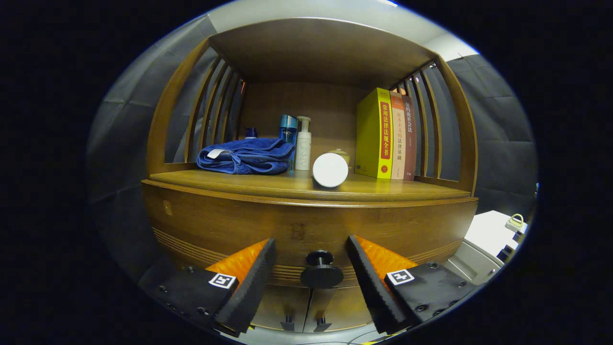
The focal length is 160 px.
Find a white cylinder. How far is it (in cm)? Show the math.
Pixel: (330, 170)
Edges: (312, 170), (347, 170)
Apparent size = 347 − 312 = 35 px
Physical size ≈ 4.0 cm
Depth = focal length × physical size / apparent size = 160 × 4.0 / 35 = 18.3 cm
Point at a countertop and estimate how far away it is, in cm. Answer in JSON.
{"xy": [268, 185], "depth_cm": 17.5}
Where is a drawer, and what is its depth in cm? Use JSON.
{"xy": [306, 225], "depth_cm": 14.9}
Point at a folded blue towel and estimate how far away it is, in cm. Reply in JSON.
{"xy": [246, 156], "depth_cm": 25.8}
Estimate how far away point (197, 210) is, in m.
0.146
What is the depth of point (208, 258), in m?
0.150
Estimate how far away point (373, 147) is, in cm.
38.7
